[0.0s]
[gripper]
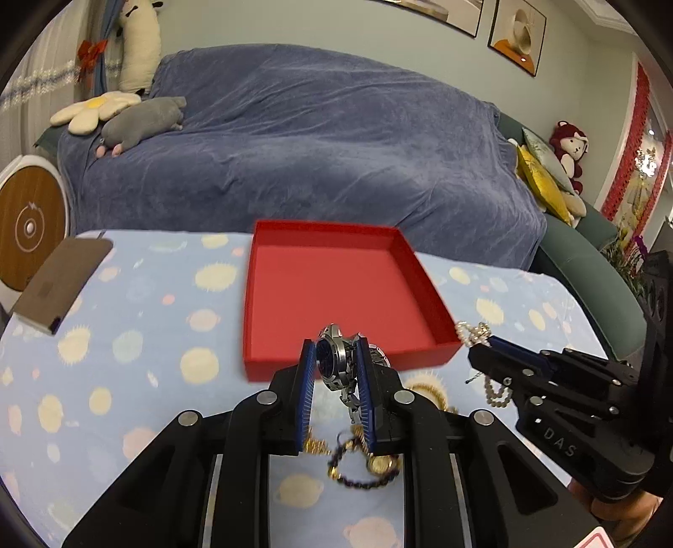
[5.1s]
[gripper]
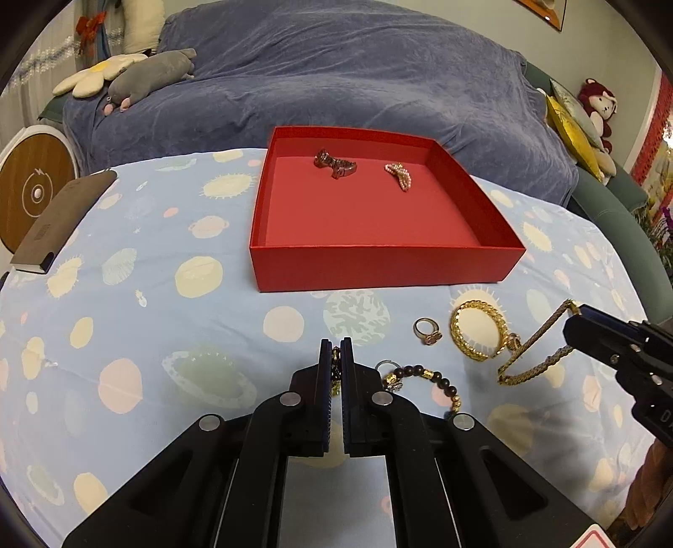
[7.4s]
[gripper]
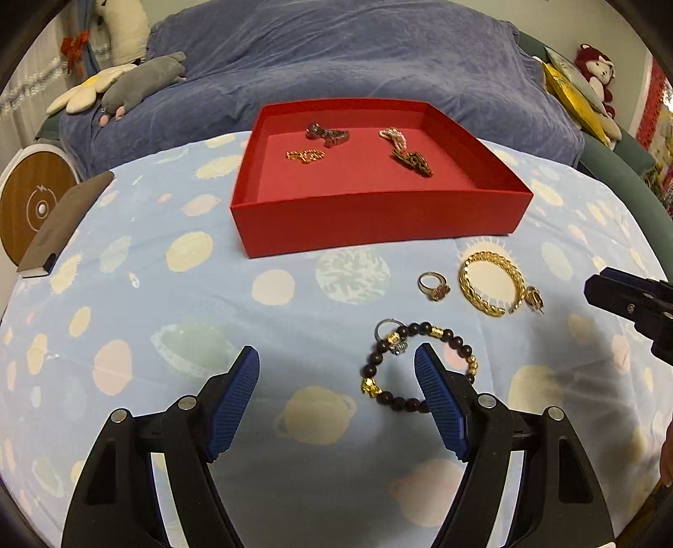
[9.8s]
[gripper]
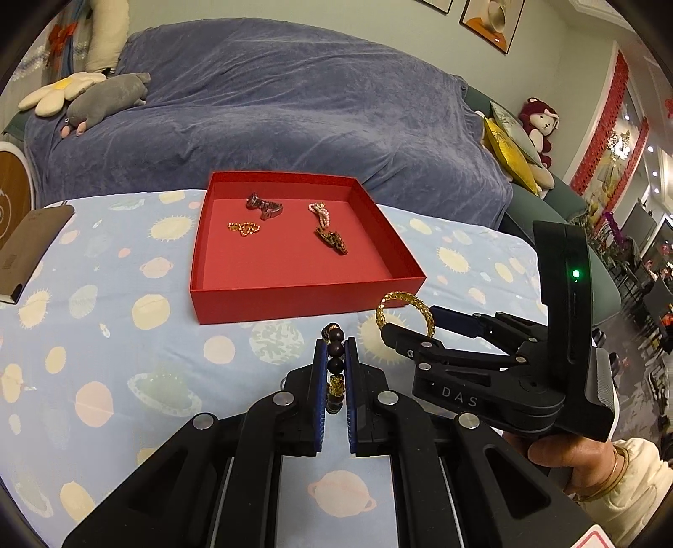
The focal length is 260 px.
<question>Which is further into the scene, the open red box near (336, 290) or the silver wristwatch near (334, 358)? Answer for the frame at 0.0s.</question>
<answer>the open red box</answer>
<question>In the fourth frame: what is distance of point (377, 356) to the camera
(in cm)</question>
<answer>about 25.6 cm</answer>
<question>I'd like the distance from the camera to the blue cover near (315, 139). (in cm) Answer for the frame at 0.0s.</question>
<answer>about 94.4 cm</answer>
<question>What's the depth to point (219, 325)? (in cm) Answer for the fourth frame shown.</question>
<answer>about 23.0 cm</answer>
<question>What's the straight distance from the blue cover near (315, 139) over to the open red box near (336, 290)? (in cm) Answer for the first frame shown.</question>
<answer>about 82.9 cm</answer>
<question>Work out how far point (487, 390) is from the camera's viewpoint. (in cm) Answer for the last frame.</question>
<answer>about 10.2 cm</answer>
